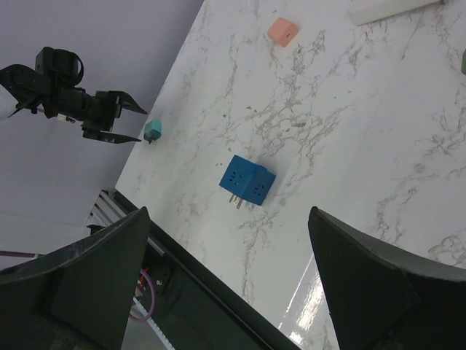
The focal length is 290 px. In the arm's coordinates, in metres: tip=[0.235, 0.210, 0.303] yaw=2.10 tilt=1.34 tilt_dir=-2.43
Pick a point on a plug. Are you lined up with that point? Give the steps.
Plug: at (248, 180)
Where the gripper would land if lowered vertically: (367, 265)
Gap right in the picture ≈ -0.135 m
Gap up in the picture ≈ 0.131 m
Picture right, in the arm's axes = (cos(yaw), sin(yaw)) = (cos(2.10), sin(2.10)) = (-0.505, 0.863)
Picture up, in the arm's axes = (-sin(yaw), cos(yaw)) = (-0.863, -0.505)
Move = gap right × picture right + gap up × picture up = -0.135 × (-0.505, 0.863) + 0.131 × (-0.863, -0.505) = (-0.045, -0.183) m
New position = tip + move = (0.235, 0.210) + (-0.045, -0.183) = (0.190, 0.027) m
Length of the move = √((-0.045)² + (-0.183)²) = 0.188 m
Lined up (within 0.02 m)? 0.188 ≥ 0.02, so no
